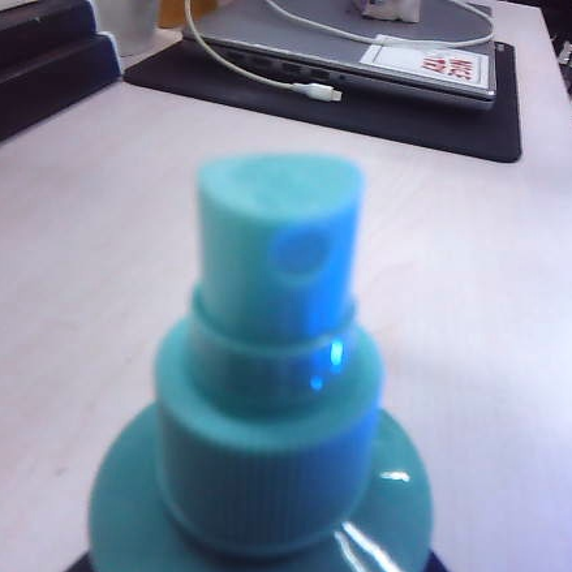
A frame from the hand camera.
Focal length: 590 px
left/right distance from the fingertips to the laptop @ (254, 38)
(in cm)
left 3.9
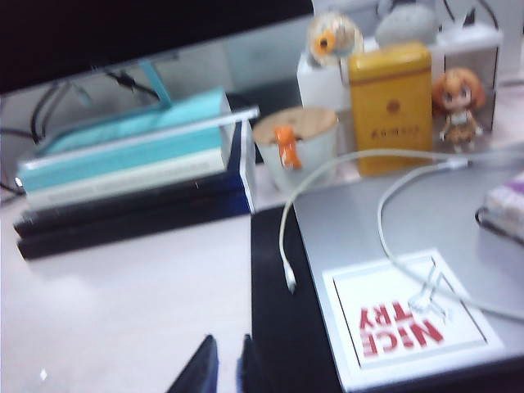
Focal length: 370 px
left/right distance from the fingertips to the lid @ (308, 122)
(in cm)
right 5.1
